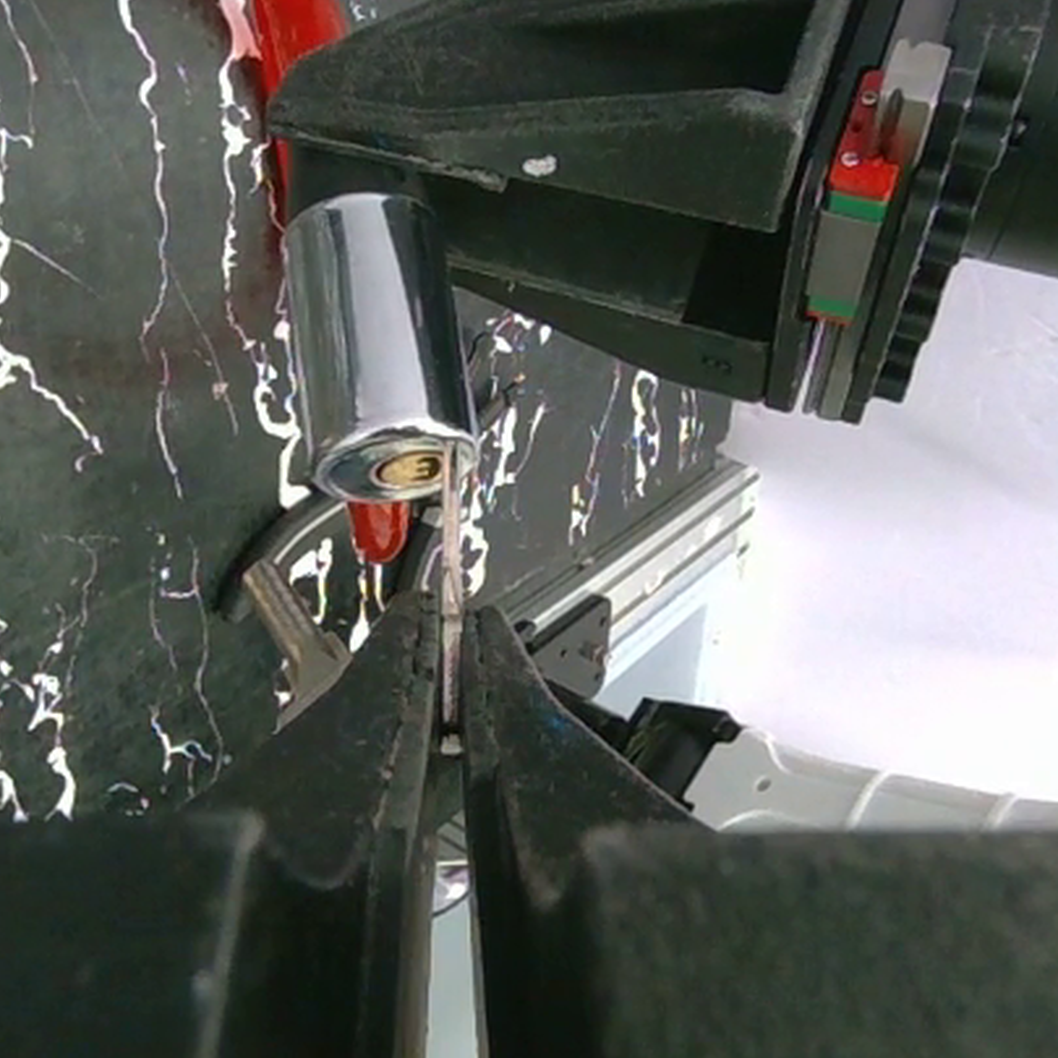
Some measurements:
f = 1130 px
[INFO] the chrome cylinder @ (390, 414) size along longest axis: 4.5 cm
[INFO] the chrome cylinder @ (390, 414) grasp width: 2.4 cm
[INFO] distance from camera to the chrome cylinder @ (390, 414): 15.1 cm
